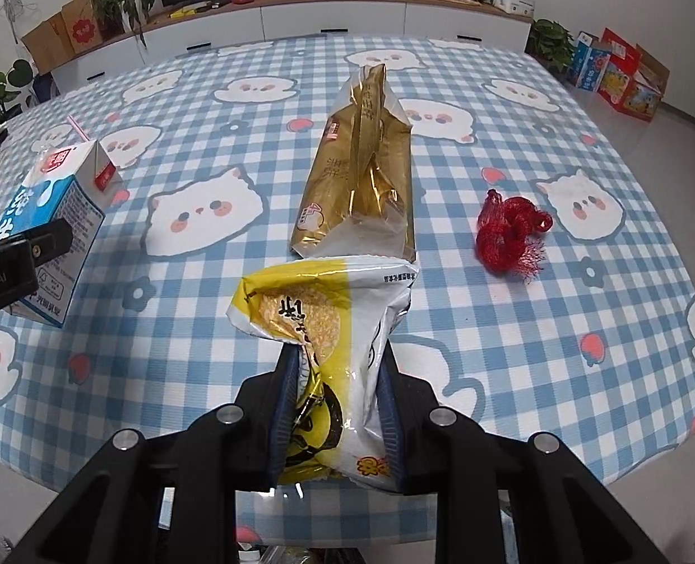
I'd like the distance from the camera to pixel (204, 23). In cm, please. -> 101.1
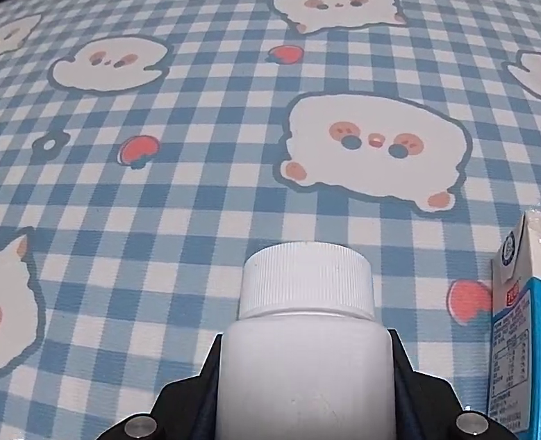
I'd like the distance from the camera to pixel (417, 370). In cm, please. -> 15.4
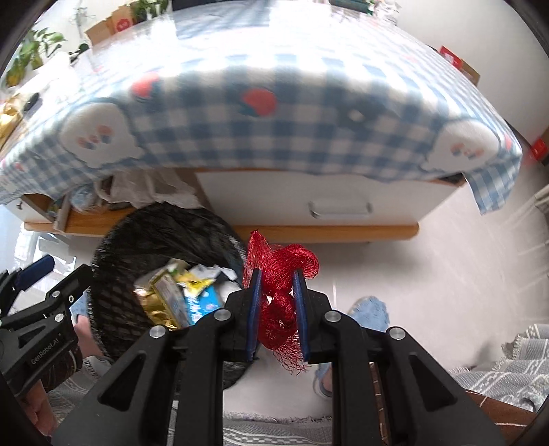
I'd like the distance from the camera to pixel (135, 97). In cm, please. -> 9.8
